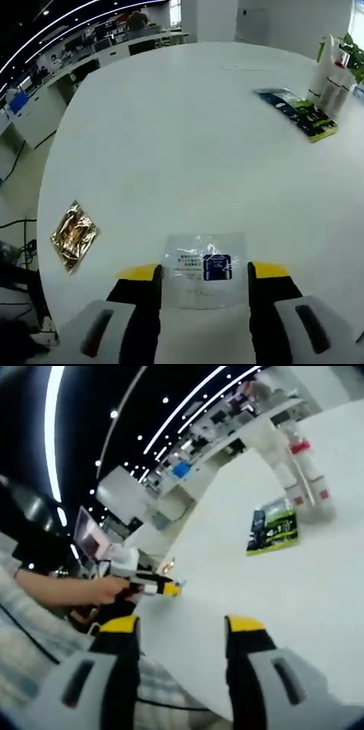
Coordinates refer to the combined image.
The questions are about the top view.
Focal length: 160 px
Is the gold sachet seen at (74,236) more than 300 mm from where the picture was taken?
no
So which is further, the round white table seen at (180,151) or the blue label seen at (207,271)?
the round white table
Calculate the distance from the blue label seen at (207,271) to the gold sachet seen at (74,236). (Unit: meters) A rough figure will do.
approx. 0.15 m
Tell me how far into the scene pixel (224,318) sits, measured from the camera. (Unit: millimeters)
approx. 90 mm
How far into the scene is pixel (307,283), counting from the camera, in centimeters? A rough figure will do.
approx. 9 cm
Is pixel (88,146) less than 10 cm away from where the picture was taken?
no
